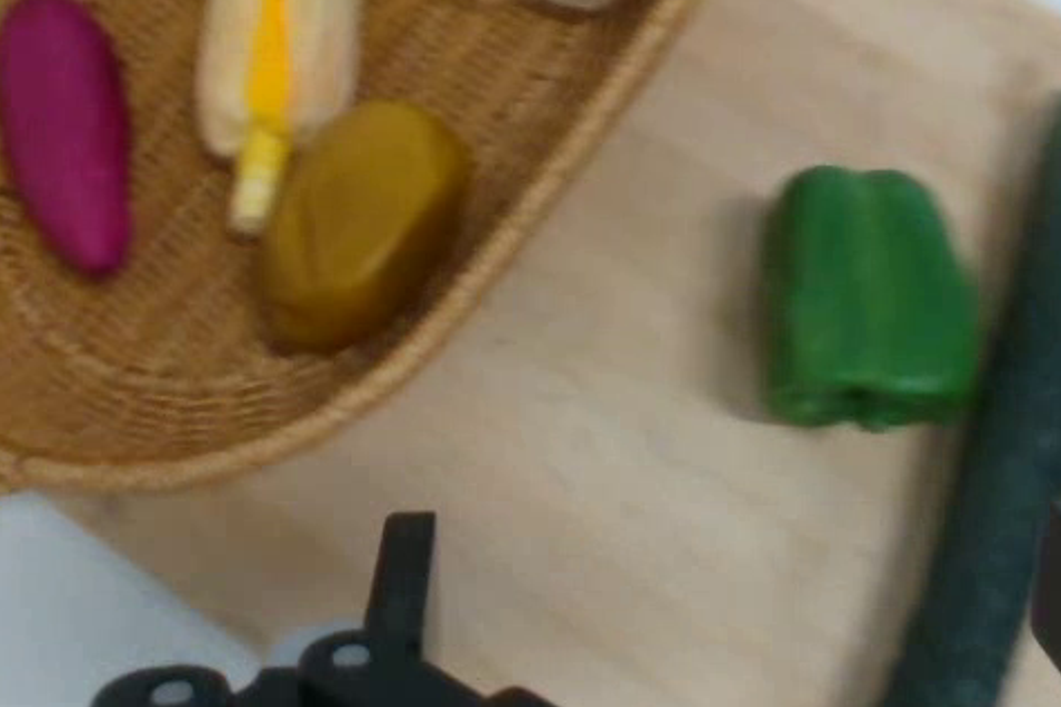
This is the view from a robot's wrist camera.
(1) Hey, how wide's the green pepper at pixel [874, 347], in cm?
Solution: 6 centimeters
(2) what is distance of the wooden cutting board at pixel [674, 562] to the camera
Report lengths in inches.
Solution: 18 inches
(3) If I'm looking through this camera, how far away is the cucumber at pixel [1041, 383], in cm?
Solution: 43 centimeters
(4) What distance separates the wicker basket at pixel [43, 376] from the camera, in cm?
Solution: 49 centimeters
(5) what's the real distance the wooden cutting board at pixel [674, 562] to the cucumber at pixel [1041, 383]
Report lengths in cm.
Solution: 13 centimeters
